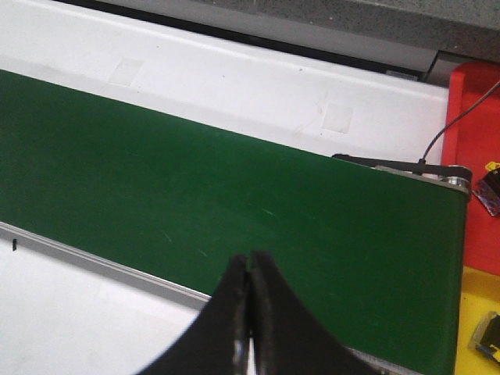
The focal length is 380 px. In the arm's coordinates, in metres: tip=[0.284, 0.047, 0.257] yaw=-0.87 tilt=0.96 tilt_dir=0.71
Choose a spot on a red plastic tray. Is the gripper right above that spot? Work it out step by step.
Red plastic tray: pixel (471, 146)
Going straight down, the gripper lands at: (261, 371)
Gap right in the image ≈ 0.236 m
Gap up in the image ≈ 0.226 m
Image right, in the arm's axes = (cos(yaw), sin(yaw)) = (cos(-0.87), sin(-0.87)) = (0.645, -0.764)
Image up, in the arm's axes = (-sin(yaw), cos(yaw)) = (0.764, 0.645)
Move = gap right · image right + gap up · image up = 0.236 · (0.645, -0.764) + 0.226 · (0.764, 0.645) = (0.325, -0.035) m
New position = tip + move = (0.284, 0.047) + (0.325, -0.035) = (0.609, 0.012) m
Length of the move = √(0.325² + (-0.035)²) = 0.327 m
Lined up (within 0.02 m)? 0.327 ≥ 0.02, so no
